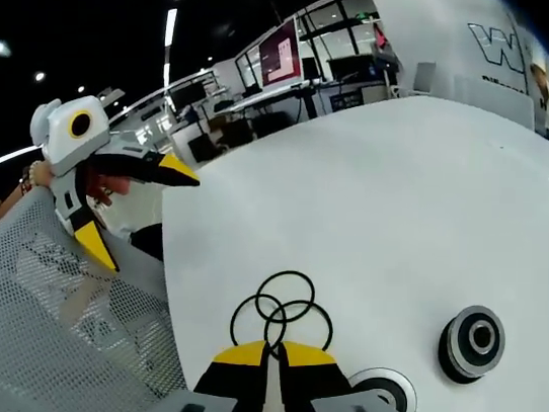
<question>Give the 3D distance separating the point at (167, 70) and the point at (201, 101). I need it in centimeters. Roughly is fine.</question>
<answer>179cm</answer>
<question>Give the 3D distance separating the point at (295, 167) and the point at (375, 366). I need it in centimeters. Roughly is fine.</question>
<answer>28cm</answer>
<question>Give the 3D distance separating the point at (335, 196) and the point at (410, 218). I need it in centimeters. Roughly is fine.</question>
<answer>8cm</answer>
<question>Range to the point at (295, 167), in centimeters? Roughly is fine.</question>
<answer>32cm</answer>
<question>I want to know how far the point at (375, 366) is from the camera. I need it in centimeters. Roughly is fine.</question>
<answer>8cm</answer>
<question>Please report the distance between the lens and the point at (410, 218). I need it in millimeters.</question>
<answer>166mm</answer>
